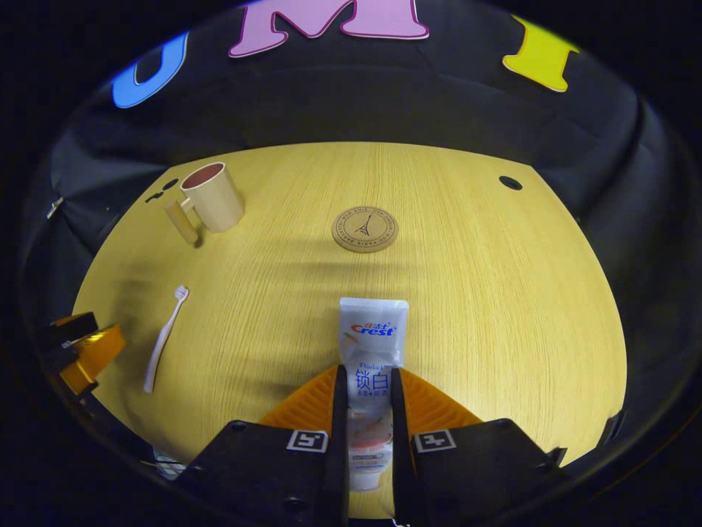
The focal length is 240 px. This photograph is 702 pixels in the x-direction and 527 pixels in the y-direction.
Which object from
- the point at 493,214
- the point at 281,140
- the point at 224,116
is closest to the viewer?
the point at 493,214

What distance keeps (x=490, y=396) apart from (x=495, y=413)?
0.99 inches

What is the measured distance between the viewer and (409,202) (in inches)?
14.65

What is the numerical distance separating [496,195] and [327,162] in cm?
36.1

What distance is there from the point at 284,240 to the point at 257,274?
7.0 centimetres

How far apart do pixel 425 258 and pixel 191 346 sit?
333mm

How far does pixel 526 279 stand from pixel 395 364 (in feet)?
0.85

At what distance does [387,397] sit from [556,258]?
1.212 feet

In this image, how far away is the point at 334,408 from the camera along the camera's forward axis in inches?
3.62

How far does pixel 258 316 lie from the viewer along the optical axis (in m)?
0.26

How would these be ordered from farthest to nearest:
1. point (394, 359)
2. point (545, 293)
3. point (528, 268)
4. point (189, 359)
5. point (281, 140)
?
1. point (281, 140)
2. point (528, 268)
3. point (545, 293)
4. point (189, 359)
5. point (394, 359)

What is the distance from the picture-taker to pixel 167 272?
306 millimetres

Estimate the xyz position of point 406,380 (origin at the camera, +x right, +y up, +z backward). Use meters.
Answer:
(0.032, -0.077, -0.118)

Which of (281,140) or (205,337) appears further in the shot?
(281,140)

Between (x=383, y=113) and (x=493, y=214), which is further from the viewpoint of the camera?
(x=383, y=113)

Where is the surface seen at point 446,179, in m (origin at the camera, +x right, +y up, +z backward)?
(0.187, 0.191, -0.413)

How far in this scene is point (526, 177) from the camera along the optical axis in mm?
424

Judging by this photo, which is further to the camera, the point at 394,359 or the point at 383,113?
the point at 383,113

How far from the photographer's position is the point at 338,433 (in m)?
0.07

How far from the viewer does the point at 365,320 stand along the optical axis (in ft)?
0.46

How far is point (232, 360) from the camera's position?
223 millimetres

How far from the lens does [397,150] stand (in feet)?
1.63

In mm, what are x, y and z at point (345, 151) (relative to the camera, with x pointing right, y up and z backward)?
(-17, 300, -500)
